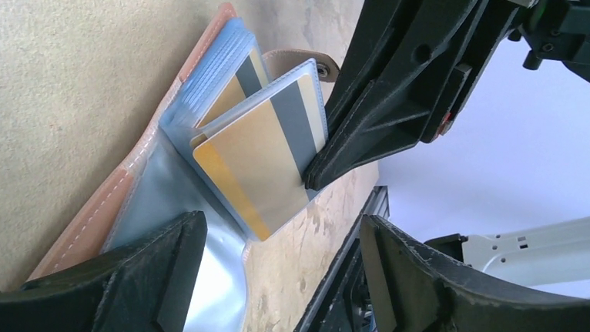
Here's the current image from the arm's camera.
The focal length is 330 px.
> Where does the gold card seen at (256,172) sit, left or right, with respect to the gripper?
left
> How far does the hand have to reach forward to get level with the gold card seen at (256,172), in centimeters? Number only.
1.5
